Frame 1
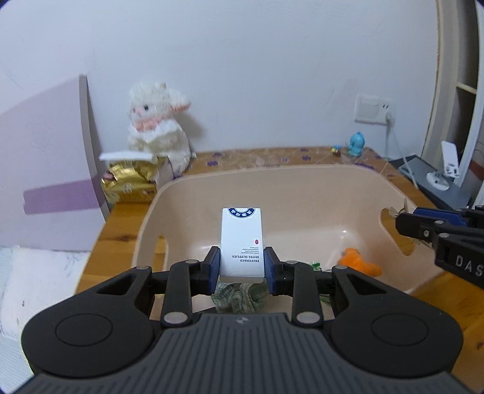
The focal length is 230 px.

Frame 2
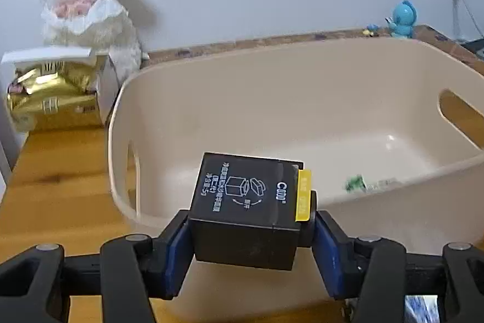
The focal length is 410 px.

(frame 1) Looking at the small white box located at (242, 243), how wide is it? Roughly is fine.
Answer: 1 inch
